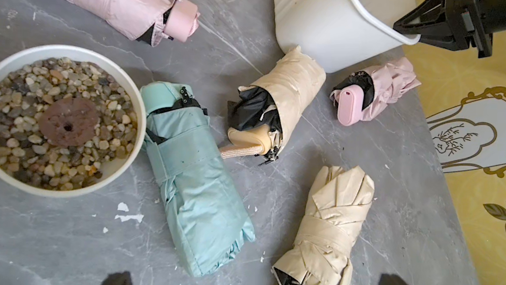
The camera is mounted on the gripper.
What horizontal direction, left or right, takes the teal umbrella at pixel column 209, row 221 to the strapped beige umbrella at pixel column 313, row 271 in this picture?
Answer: right
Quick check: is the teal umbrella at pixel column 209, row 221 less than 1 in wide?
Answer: no
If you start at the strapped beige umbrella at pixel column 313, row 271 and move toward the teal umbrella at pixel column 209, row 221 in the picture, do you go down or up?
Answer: up
